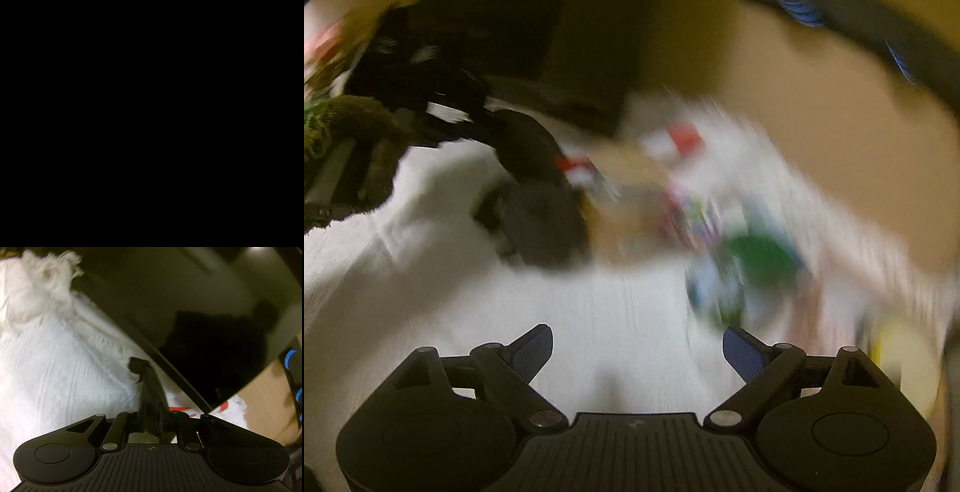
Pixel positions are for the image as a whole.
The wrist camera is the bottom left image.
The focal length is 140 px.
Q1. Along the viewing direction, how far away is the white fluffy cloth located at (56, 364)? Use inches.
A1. 5.7 inches.

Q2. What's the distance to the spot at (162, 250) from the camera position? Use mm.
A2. 148 millimetres.

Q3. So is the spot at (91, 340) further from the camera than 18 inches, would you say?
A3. No.

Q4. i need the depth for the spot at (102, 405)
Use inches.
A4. 6.7 inches.

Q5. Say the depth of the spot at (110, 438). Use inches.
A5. 2.6 inches.

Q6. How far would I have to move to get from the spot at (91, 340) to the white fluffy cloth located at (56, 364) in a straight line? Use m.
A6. 0.086 metres.

